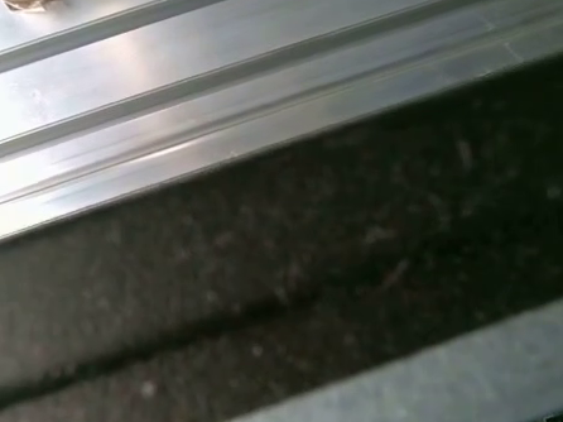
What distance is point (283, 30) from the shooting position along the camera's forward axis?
22.4 cm

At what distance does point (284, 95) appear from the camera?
0.219m

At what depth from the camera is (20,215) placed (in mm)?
202

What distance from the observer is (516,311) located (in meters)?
0.027

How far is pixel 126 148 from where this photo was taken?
0.690 feet

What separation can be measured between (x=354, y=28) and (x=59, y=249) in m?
0.221

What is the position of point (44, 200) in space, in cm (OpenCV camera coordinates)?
(-10.0, -0.5, 20.4)

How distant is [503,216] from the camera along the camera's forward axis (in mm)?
28

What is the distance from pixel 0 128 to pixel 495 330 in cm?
22.8

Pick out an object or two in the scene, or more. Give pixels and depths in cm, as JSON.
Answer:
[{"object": "black case wall", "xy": [215, 282], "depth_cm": 2.7}]

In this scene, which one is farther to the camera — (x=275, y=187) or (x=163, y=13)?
(x=163, y=13)

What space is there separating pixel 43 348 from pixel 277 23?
21.9 cm

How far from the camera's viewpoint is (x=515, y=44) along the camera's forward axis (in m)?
0.230

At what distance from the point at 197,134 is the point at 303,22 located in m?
0.068

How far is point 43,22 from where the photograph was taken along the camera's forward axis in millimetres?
218

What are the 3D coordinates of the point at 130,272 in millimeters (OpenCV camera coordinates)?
(-8, 3, 26)

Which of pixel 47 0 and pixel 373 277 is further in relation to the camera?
pixel 47 0
